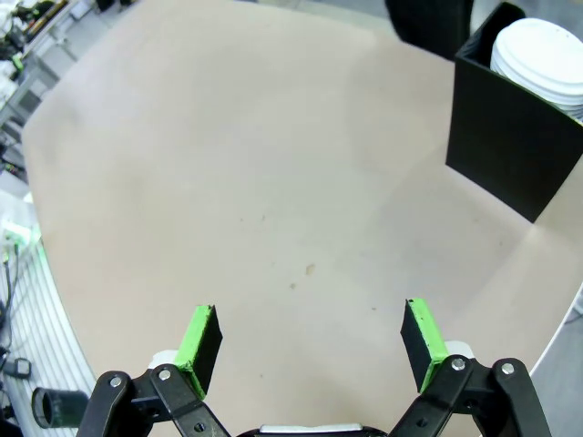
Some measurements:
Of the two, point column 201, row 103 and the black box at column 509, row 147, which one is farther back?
Point column 201, row 103
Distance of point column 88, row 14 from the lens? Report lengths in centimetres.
Around 370.9 centimetres
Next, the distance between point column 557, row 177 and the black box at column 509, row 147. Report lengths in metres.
Around 0.046 metres
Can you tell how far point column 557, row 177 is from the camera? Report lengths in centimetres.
Around 19.1 centimetres
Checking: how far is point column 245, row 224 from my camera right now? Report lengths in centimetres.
Around 35.6 centimetres
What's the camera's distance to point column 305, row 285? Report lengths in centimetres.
Around 30.9 centimetres
